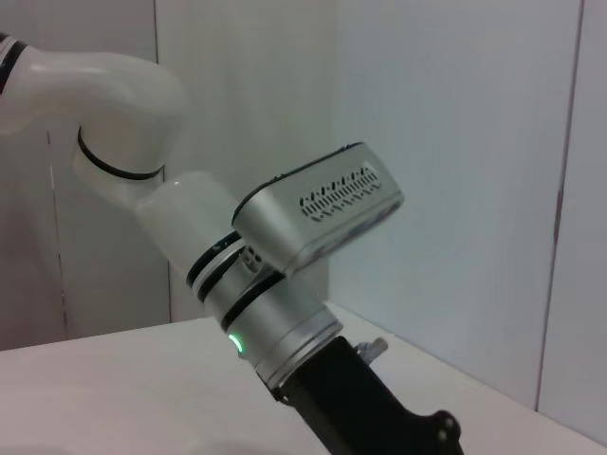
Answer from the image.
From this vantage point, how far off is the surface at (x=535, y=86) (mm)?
Around 549 millimetres.
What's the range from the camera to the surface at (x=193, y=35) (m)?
Around 1.623 metres.
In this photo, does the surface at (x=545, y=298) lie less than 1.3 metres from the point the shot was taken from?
Yes.
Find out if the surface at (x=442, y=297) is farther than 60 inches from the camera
No.
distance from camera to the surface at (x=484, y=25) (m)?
Around 0.595 metres.
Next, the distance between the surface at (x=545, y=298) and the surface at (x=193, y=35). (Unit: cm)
Around 134.7 centimetres.
